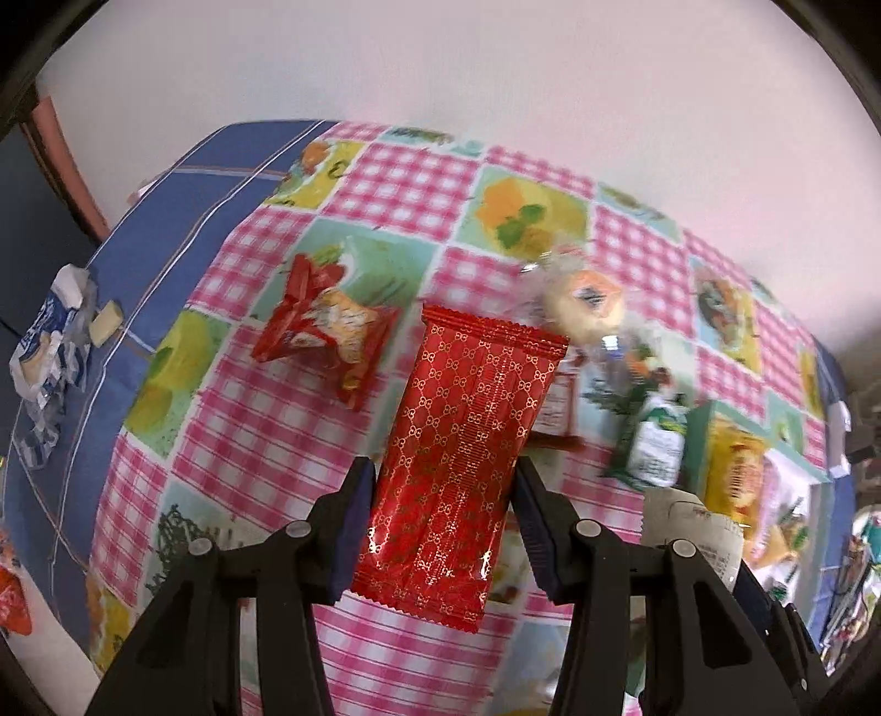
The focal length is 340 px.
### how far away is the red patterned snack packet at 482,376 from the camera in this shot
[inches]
5 inches

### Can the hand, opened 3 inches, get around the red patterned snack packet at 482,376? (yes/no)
yes

